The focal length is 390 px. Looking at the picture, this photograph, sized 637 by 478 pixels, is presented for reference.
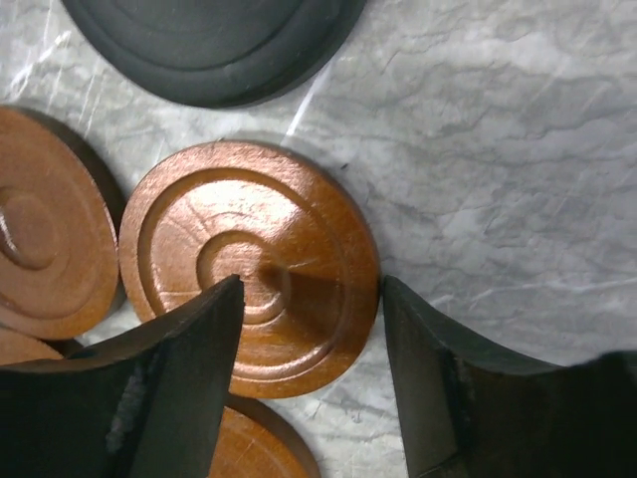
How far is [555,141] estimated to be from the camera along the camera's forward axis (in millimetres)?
123

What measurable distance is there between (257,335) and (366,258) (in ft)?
0.19

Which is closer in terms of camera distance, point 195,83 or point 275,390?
point 195,83

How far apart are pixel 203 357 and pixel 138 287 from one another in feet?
0.27

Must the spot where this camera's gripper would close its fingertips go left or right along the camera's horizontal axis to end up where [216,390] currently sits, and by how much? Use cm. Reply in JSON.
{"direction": "left", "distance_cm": 2.7}

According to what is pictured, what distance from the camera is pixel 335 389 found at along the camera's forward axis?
6.82 inches

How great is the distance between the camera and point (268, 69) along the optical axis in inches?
4.84

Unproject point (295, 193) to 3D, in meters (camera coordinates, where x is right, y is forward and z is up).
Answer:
(-0.011, 0.140, 0.015)

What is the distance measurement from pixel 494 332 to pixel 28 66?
0.702 feet

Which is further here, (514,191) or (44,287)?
(44,287)

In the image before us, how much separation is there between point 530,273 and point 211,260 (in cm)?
12.1

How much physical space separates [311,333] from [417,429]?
0.07 metres

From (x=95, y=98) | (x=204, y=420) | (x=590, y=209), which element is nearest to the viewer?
(x=204, y=420)

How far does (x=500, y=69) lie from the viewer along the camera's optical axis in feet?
0.40

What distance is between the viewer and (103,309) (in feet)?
0.58

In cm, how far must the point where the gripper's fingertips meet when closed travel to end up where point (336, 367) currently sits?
3.7

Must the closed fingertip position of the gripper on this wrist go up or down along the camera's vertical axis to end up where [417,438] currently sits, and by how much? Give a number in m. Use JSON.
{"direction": "down", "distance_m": 0.028}

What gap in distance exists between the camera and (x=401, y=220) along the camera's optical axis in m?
0.14

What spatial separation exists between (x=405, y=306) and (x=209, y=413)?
0.204 feet

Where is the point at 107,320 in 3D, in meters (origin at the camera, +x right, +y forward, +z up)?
(-0.108, 0.192, -0.041)

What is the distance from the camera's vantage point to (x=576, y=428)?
38mm

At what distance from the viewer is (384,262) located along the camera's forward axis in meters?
0.15

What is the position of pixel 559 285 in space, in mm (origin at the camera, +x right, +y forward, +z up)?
(82, 137, -17)

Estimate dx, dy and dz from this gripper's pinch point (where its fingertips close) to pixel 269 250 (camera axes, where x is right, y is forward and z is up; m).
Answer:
(-0.016, 0.001, 0.013)

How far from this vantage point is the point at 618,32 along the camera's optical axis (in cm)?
11.1

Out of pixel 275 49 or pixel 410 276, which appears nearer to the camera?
pixel 275 49

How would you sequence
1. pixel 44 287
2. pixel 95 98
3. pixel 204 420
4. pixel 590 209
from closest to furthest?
pixel 204 420 → pixel 590 209 → pixel 95 98 → pixel 44 287
